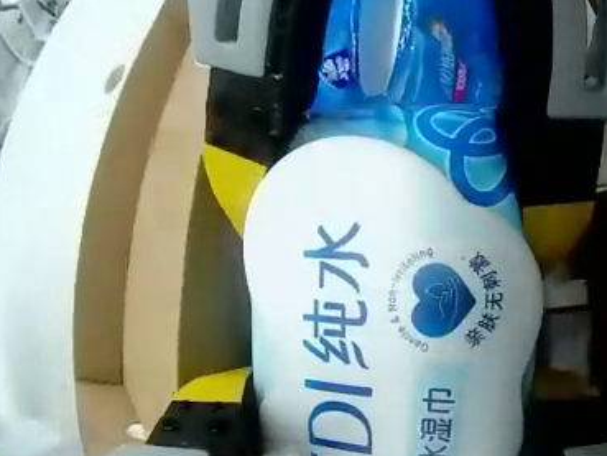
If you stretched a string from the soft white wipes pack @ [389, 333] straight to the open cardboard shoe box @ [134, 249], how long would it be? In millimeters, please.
206 mm
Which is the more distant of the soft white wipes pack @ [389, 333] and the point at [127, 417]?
the point at [127, 417]
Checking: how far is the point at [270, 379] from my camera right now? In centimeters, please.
8.9 cm
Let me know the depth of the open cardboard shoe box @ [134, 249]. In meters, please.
0.226 m
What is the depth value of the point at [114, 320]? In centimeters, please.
22.1 cm
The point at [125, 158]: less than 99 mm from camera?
no
